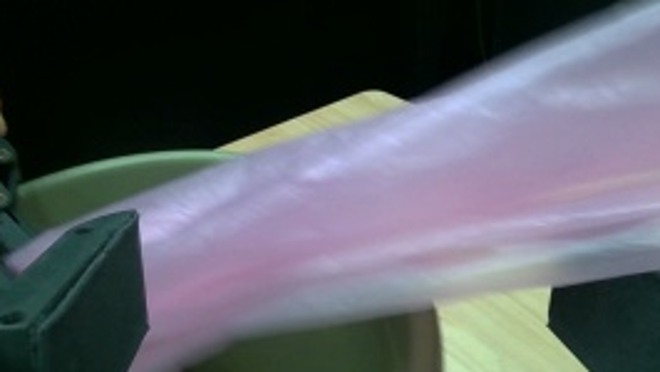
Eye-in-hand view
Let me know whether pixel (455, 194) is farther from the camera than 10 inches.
No.
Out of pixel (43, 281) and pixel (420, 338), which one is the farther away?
Pixel (420, 338).
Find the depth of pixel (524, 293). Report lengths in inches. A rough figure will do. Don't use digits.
Seventeen inches.
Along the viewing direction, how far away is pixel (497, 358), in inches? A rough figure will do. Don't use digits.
Fifteen inches.
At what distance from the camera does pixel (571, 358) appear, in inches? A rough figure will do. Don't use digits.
Fifteen inches.
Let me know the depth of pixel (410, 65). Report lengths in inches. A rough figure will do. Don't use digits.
Sixty-eight inches.
